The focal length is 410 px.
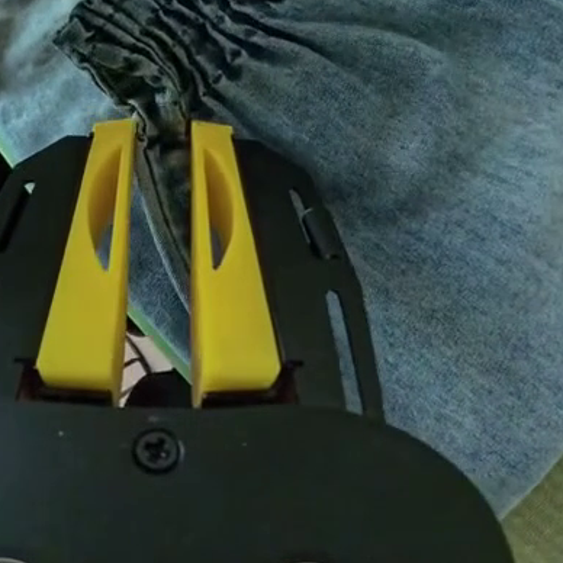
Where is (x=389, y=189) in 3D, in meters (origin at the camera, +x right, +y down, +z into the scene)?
(0.059, -0.046, 0.219)

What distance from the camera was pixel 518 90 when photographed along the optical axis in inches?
8.27

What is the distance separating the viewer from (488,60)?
20.9cm

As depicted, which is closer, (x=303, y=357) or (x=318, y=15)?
(x=303, y=357)

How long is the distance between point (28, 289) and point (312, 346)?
0.053m

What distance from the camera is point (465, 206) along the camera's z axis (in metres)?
0.219

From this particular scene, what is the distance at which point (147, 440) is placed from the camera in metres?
0.055

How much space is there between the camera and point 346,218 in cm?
21.8

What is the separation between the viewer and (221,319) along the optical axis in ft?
0.248

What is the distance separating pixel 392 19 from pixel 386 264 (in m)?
0.138

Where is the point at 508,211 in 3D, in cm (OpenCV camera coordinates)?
(12.9, -2.9, 21.8)

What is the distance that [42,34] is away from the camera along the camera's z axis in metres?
0.219

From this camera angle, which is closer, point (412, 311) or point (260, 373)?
point (260, 373)

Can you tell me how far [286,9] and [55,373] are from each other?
224 mm

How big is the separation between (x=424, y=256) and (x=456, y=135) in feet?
0.221

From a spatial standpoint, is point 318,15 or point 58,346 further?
point 318,15

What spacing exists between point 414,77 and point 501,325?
14.5 centimetres

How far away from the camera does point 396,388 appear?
225mm

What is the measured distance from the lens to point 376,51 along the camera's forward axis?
0.680 feet

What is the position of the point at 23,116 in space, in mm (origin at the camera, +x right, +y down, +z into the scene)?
(-172, -103, 220)
